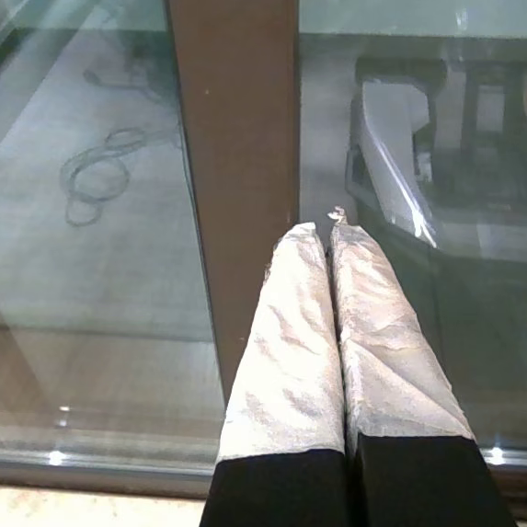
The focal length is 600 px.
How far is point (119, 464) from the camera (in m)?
1.016
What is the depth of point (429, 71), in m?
0.487
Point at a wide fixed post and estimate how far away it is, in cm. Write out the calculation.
Location: (233, 124)
Endpoints: (190, 169), (299, 156)
Size in pixels = √((299 − 190)² + (169 − 156)²) = 110 px
Real size ≈ 9.2 cm
Distance from the camera = focal length × real size / size in pixels = 600 × 9.2 / 110 = 50.2 cm
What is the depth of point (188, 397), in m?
0.885
